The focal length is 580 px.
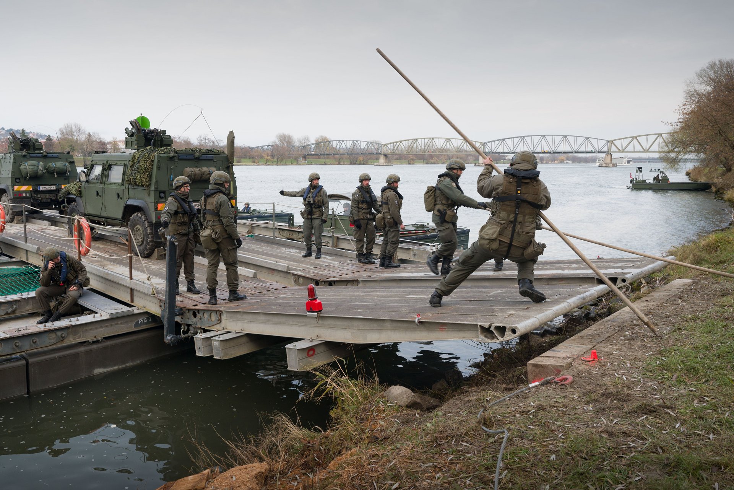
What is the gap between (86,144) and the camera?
22500 mm

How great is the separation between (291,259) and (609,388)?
8.74m

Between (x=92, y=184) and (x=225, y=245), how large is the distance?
678 cm

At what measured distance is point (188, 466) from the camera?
6.52 metres

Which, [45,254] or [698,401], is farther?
[45,254]

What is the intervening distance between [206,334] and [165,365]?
2297mm

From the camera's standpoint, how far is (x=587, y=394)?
187 inches

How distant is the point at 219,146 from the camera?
1380 centimetres

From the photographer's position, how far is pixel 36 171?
18359 mm

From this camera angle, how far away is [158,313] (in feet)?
30.4

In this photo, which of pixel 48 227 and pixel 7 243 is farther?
pixel 48 227

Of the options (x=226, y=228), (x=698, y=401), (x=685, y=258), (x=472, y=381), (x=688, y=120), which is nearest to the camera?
(x=698, y=401)

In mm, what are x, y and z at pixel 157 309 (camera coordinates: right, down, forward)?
(-3390, 1040, 9328)

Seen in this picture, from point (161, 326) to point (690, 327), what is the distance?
8038 mm

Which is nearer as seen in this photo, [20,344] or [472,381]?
[472,381]

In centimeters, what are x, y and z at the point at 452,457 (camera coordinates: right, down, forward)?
(62, 153, 414)

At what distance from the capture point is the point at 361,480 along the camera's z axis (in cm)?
421

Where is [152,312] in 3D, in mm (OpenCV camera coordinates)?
(-3517, 1111, 9453)

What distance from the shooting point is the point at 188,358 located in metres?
10.1

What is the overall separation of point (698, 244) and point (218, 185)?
36.0 feet

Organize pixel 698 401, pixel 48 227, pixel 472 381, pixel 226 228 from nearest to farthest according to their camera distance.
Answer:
pixel 698 401 → pixel 472 381 → pixel 226 228 → pixel 48 227

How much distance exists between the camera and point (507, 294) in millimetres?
7379

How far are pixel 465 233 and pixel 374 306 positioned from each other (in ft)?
33.2
